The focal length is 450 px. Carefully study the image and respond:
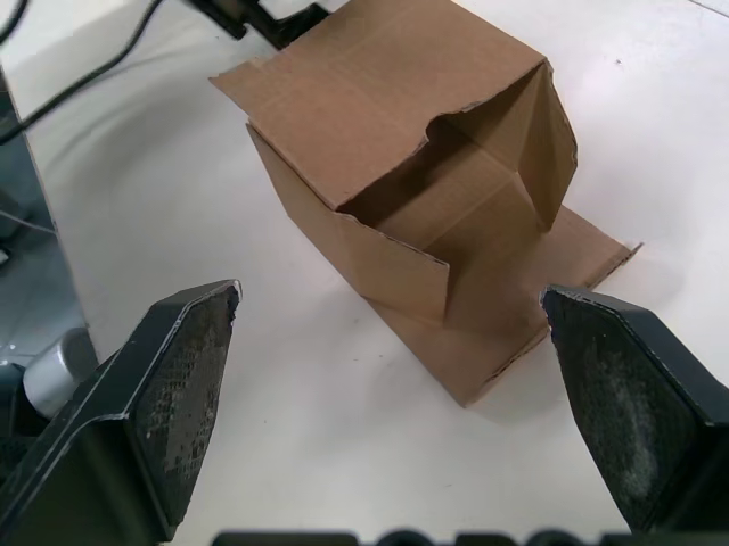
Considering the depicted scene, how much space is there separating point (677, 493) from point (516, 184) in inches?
6.69

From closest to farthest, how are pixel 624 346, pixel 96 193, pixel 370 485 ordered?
pixel 624 346 → pixel 370 485 → pixel 96 193

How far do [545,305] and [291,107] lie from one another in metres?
0.12

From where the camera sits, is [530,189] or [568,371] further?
[530,189]

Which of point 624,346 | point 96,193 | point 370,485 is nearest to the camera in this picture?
point 624,346

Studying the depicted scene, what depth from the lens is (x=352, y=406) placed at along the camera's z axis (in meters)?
0.17

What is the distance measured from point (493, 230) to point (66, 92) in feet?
1.01

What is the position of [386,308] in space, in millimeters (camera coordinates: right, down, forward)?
(9, 16, 193)

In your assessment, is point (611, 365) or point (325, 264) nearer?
point (611, 365)

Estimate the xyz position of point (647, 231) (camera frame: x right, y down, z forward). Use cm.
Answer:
(11.9, -1.7, 18.7)

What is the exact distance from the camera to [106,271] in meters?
0.24

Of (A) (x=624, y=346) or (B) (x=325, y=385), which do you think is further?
(B) (x=325, y=385)

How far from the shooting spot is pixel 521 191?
210 mm

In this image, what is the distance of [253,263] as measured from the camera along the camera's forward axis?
21.6 centimetres

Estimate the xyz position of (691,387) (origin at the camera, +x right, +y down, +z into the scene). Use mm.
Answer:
(45, 16, 61)

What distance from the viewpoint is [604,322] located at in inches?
3.07

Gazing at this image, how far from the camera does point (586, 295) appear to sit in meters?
0.09

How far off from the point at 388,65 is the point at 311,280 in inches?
3.78

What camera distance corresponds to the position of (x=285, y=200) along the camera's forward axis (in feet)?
0.68

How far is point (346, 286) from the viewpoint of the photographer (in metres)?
0.20

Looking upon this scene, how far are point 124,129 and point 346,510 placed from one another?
0.856 feet

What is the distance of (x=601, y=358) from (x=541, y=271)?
0.380ft

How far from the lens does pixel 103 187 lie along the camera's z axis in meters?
0.26
